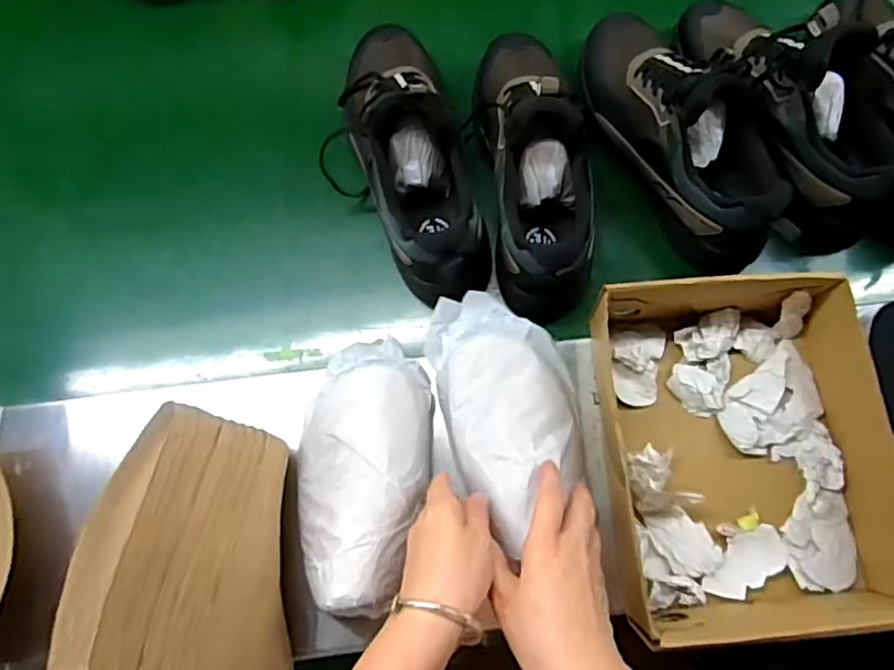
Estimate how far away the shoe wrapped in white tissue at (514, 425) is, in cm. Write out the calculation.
Edge pixels: (451, 301), (518, 560)
Actual span across the view ≈ 22.8 cm
Span in the image = √((518 − 451)² + (560 − 301)²) = 268 px
Focal length ≈ 620 px
Depth = focal length × actual span ÷ span in the image = 620 × 22.8 ÷ 268 = 52.7 cm
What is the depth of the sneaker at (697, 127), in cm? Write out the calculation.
Edge pixels: (607, 15), (758, 256)
Actual span across the view ≈ 29.0 cm
Span in the image = √((758 − 607)² + (256 − 15)²) = 284 px
Depth = focal length × actual span ÷ span in the image = 620 × 29.0 ÷ 284 = 63.3 cm
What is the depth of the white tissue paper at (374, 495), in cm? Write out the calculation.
Edge pixels: (367, 342), (360, 616)
Actual span across the view ≈ 22.4 cm
Span in the image = √((367 − 360)² + (616 − 342)²) = 274 px
Depth = focal length × actual span ÷ span in the image = 620 × 22.4 ÷ 274 = 50.7 cm
